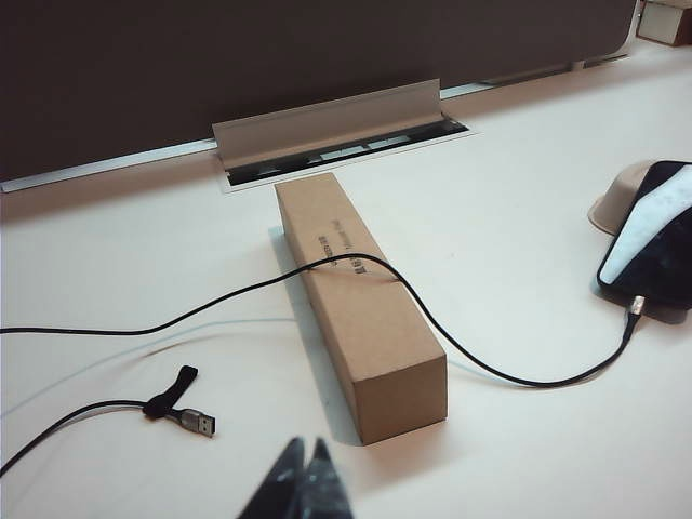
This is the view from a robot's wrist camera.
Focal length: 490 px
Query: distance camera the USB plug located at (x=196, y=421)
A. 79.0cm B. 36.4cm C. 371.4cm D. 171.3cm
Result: B
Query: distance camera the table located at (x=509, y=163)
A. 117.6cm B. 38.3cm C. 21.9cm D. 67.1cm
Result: D
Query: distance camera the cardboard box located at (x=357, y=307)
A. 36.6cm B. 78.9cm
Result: A
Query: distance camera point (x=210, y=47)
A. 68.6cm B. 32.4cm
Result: A
